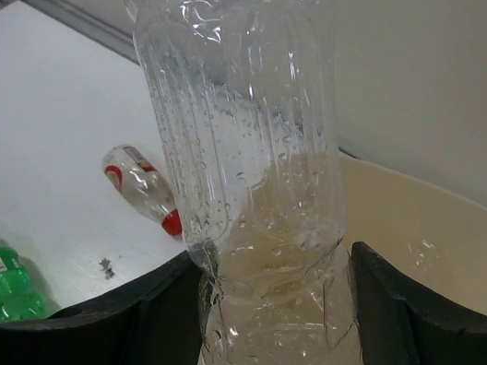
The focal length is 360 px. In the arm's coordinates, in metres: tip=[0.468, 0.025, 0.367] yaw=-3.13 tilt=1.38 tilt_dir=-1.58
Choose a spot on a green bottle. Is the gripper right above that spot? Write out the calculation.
Green bottle: at (17, 301)
Going straight down, the gripper lands at: (266, 352)
Error right in the picture ≈ -0.290 m
Error up in the picture ≈ 0.044 m
Picture right, in the arm's axes = (cos(yaw), sin(yaw)) = (cos(-3.13), sin(-3.13)) = (-1.000, -0.012)
Picture up, in the arm's axes = (-sin(yaw), cos(yaw)) = (0.012, -1.000)
Move = error right * picture right + error up * picture up = -0.290 * (-1.000, -0.012) + 0.044 * (0.012, -1.000) = (0.291, -0.041) m
Goal = tip + move = (0.468, 0.025) + (0.291, -0.041) = (0.759, -0.016) m
Distance to move = sqrt(0.291^2 + (-0.041)^2) = 0.294 m
Lined up (within 0.02 m)? 0.294 >= 0.02, so no
